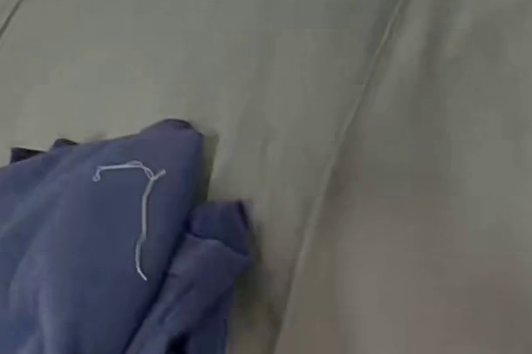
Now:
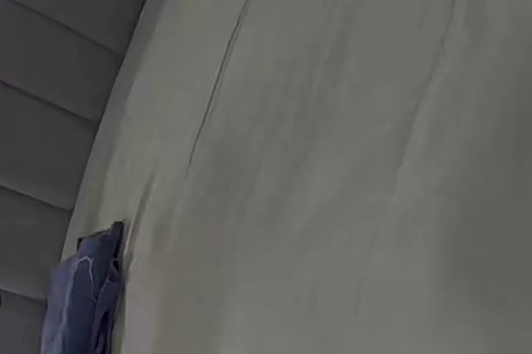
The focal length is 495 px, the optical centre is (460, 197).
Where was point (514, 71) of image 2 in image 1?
[139, 55]
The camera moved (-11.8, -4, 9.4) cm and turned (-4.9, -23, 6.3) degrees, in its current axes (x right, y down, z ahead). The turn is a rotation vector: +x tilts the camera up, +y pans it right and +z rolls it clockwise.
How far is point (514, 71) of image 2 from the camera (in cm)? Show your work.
Match in image 1: (139, 55)
Lens distortion: too large to triangulate
Depth by eye ≈ 21.6 cm
